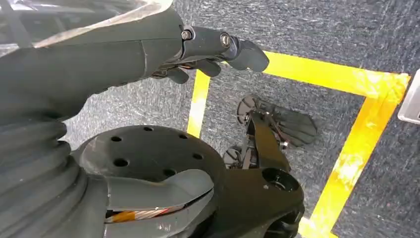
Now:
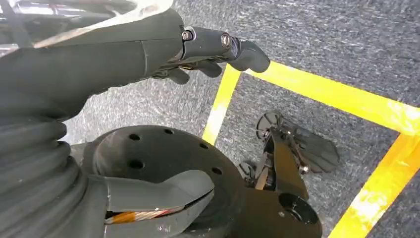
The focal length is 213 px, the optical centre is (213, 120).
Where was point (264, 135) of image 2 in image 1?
[245, 119]
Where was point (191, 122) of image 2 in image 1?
[173, 118]
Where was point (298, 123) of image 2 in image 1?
[275, 103]
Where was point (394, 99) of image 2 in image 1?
[356, 66]
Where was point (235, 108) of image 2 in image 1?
[213, 98]
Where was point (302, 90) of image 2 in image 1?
[274, 71]
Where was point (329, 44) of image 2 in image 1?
[292, 23]
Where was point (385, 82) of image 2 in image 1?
[346, 52]
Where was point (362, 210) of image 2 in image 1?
[343, 173]
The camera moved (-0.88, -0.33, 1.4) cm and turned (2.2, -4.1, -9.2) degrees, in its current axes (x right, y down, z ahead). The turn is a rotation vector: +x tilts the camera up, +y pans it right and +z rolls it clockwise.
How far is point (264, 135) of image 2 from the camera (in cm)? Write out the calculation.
Match in image 1: (245, 119)
Lens distortion: small
With the camera's turn undone = (245, 119) rotated by (-2.2, 4.1, 9.2) degrees = (260, 134)
Parallax in x = 260 - 264 = -4 px, too small to triangulate
Depth by eye: about 59.4 cm
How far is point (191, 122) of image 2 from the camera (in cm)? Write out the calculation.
Match in image 1: (173, 118)
Lens distortion: small
With the camera's turn undone = (173, 118) rotated by (-2.2, 4.1, 9.2) degrees = (189, 121)
Parallax in x = 189 - 191 = -2 px, too small to triangulate
Depth by eye: about 84.7 cm
